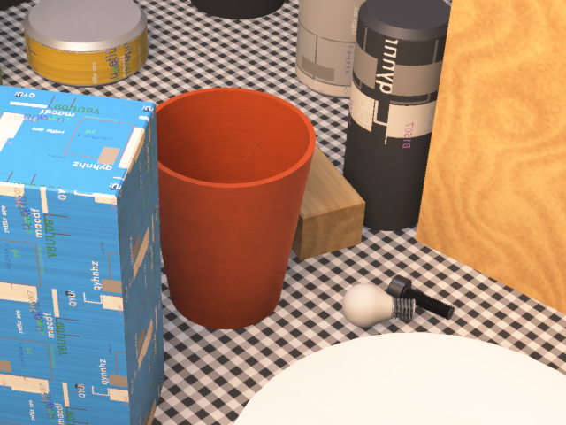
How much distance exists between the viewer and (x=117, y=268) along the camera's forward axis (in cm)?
42.3

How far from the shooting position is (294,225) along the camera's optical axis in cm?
56.0

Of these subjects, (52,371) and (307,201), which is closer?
(52,371)

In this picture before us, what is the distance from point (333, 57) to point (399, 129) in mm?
152

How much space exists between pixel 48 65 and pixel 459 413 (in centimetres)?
38.0

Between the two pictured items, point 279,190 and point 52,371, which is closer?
point 52,371

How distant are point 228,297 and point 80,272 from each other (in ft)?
0.491

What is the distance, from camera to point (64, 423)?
0.483 m

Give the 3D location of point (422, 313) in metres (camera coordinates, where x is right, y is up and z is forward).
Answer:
(0.075, -0.055, 0.601)

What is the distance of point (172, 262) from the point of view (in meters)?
0.564

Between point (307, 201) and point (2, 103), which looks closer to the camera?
point (2, 103)

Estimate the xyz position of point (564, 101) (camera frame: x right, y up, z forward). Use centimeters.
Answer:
(13.7, 5.4, 54.1)

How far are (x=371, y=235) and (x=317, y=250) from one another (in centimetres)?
4.0

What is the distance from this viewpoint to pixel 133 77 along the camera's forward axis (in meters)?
0.776

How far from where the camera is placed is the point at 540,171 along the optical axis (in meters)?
0.570

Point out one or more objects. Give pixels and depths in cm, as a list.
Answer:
- can (86, 41): 74.3 cm
- bulb (374, 305): 57.6 cm

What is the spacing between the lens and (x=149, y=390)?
20.32 inches

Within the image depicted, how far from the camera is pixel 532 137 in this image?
1.846 feet
